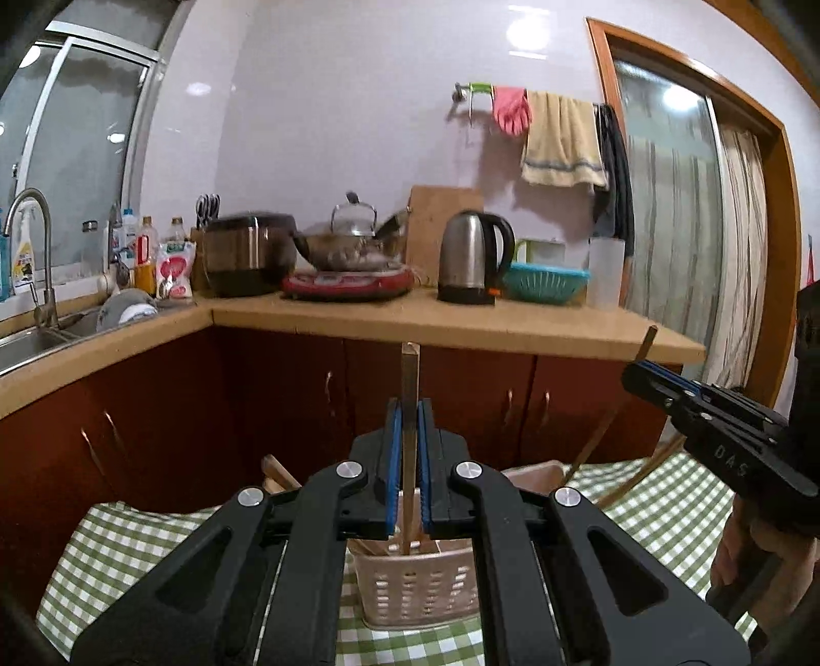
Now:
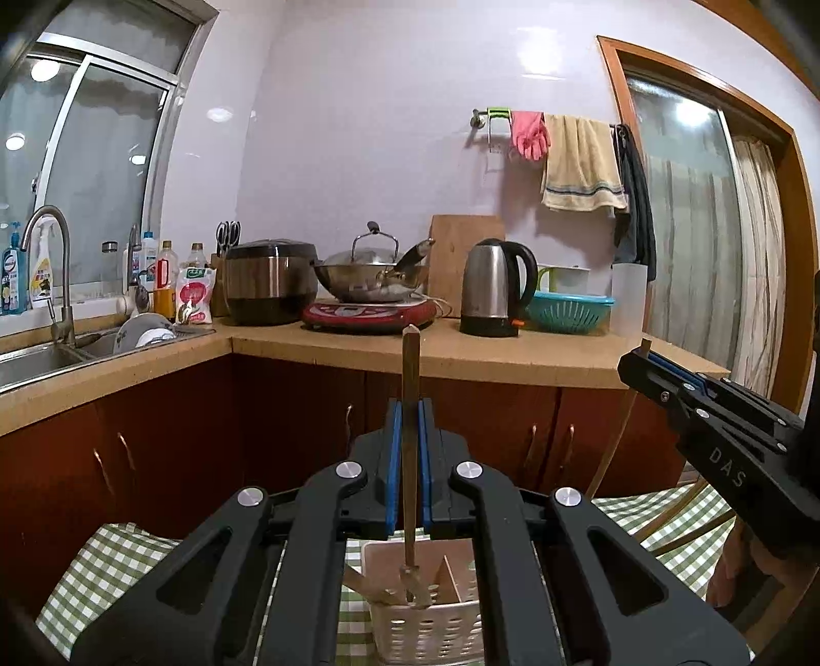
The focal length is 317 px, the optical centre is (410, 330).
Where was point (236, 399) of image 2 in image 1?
[218, 371]
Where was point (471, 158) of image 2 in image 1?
[451, 131]
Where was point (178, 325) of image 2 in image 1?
[159, 300]
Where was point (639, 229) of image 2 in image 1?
[618, 206]
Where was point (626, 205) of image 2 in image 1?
[605, 182]
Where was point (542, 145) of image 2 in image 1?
[523, 121]
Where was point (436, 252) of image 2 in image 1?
[414, 222]
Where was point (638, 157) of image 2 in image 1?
[621, 137]
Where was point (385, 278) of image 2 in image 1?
[363, 248]
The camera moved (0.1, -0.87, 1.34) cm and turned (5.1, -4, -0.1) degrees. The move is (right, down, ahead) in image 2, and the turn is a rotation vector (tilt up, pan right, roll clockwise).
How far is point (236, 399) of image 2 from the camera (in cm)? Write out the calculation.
In image 1: (218, 371)
Lens distortion: too large to triangulate
Depth ~ 69.3 cm
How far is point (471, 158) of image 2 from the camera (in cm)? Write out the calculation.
In image 1: (451, 131)
Lens distortion: too large to triangulate
Depth ~ 99.7 cm
